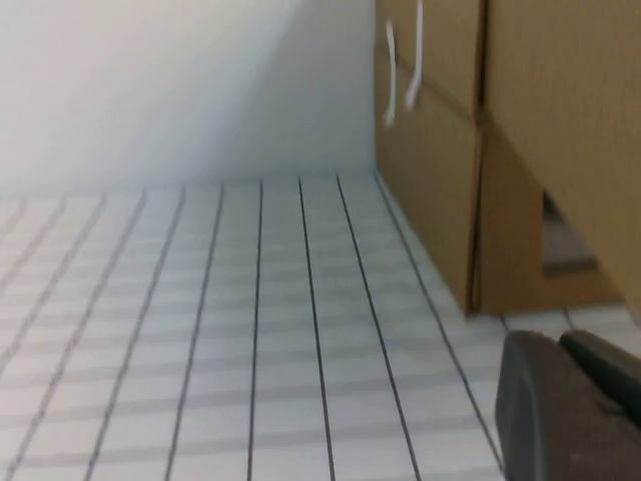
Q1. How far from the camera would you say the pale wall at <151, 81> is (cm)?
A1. 68.9 centimetres.

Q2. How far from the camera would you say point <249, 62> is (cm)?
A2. 69.3 centimetres.

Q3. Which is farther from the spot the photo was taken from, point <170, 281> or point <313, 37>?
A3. Point <313, 37>.

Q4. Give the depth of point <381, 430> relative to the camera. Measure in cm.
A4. 35.8 centimetres.

